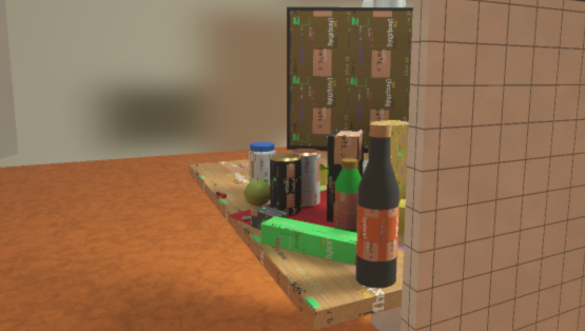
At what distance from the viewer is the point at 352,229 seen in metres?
0.836

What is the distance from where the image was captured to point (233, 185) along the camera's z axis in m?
1.208

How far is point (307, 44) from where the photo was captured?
106.6cm

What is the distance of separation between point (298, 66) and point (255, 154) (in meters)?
0.233

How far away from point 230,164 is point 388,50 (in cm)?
64.3

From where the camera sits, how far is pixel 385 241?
0.634m

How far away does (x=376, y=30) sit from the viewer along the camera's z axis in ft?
3.352

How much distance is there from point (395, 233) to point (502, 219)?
0.260m

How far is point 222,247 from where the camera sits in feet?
8.740

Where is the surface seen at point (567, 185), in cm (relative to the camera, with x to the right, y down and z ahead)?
(26.5, 2.0, 41.5)

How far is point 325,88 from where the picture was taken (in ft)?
3.537

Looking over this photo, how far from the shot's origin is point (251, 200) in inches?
39.60

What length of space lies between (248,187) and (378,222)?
17.34 inches

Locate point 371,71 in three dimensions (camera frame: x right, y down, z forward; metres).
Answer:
(0.186, -0.222, 1.045)

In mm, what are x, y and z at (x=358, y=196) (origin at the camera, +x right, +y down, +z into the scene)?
(95, 44, 644)

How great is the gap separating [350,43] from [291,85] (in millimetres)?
175

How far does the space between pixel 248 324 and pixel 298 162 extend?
45.71 inches

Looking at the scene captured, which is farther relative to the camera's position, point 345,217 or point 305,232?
point 345,217

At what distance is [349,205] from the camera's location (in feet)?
2.708
